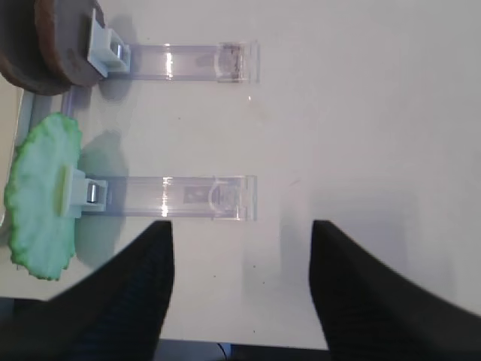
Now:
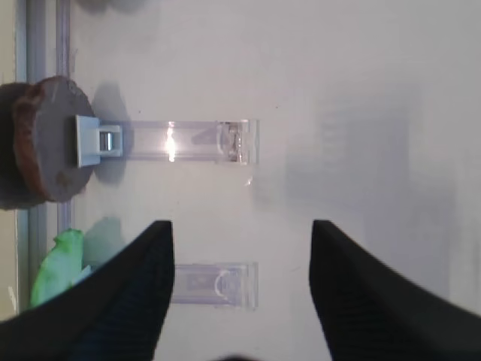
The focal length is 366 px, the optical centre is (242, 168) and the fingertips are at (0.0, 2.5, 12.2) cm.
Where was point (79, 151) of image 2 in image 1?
[90, 45]
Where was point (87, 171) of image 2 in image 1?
[94, 74]
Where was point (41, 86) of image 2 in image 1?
out of view
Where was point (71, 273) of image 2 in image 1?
[68, 155]
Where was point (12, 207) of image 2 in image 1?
[19, 82]
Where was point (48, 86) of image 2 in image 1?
out of view
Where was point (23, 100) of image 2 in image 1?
out of view
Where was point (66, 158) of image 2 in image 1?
[78, 47]
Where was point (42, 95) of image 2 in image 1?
out of view
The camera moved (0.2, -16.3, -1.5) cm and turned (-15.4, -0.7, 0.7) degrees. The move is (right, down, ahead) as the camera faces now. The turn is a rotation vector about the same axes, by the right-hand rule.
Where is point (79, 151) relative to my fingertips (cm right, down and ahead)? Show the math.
Same point in image 1: (90, 45)
Lens distortion: small
Corrected for the turn = (90, 45) rotated by (15.4, 0.7, -0.7) degrees = (72, -75)
Parallax in y = -75 - 151 = -226 px
Pixels from centre = -75 - 168 = -243 px
Depth = (focal length * move down - pixels from centre * move ahead) / parallax = (366 * (-16.3) - (-243) * (-1.5)) / (-226) = (-5965.8 - 364.5) / (-226) = -6330.3 / (-226) = 28.0 cm
Right of the camera = (x - centre x) * depth / focal length = (79 - 242) * 28.0 / 366 = -12.5 cm
Down from the camera = (y - centre y) * depth / focal length = (151 - 168) * 28.0 / 366 = -1.3 cm
From the fingertips = (right, down, depth) - fingertips = (-12.5, -1.3, 28.0) - (0.0, 2.5, 12.2) = (-12.5, -3.8, 15.8) cm
Between the fingers? no
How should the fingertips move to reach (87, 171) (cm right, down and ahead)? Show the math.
Same point in image 1: (94, 74)
Lens distortion: small
Corrected for the turn = (94, 74) rotated by (15.4, 0.7, -0.7) degrees = (81, -39)
Parallax in y = -39 - 171 = -210 px
Pixels from centre = -39 - 168 = -207 px
Depth = (focal length * move down - pixels from centre * move ahead) / parallax = (366 * (-16.3) - (-207) * (-1.5)) / (-210) = (-5965.8 - 310.5) / (-210) = -6276.3 / (-210) = 29.9 cm
Right of the camera = (x - centre x) * depth / focal length = (87 - 242) * 29.9 / 366 = -12.7 cm
Down from the camera = (y - centre y) * depth / focal length = (171 - 168) * 29.9 / 366 = 0.2 cm
From the fingertips = (right, down, depth) - fingertips = (-12.7, 0.2, 29.9) - (0.0, 2.5, 12.2) = (-12.7, -2.3, 17.7) cm
Between the fingers? no
